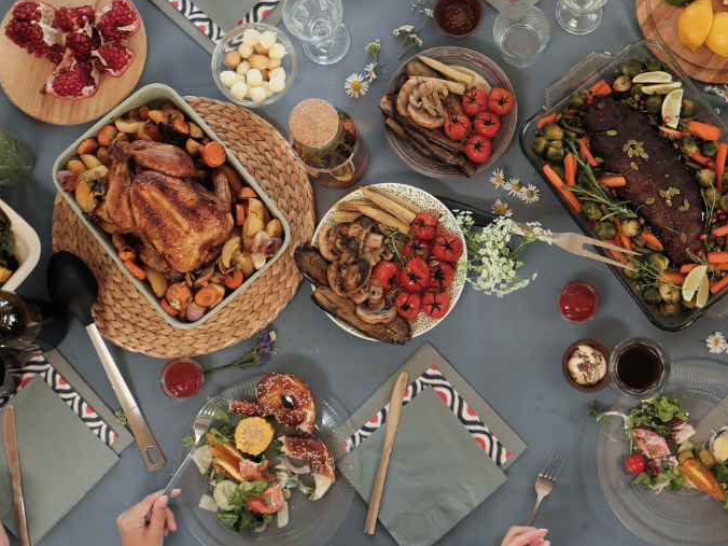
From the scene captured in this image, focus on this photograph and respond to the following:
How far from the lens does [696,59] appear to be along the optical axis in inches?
85.0

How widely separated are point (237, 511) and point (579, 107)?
3.75 feet

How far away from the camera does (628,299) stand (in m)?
2.15

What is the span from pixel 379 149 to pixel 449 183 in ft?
0.60

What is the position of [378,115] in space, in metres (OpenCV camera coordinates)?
(0.04, -0.37, 2.27)

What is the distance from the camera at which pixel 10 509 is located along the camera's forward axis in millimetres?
2305

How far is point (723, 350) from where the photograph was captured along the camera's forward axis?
210cm

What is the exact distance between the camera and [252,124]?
224cm

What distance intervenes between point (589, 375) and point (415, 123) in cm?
67

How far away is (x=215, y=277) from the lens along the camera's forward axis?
82.8 inches

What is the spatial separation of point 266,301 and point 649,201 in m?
0.85

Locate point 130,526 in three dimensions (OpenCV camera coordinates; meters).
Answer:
(-0.47, 0.52, 2.20)

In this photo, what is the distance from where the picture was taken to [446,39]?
2.29 metres

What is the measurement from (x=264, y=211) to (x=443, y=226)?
1.23 ft

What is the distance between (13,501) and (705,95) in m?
1.78

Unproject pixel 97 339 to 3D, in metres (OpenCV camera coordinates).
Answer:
(-0.56, 0.14, 2.25)

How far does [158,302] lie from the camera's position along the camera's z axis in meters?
2.11

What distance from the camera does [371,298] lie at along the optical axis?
6.89 ft
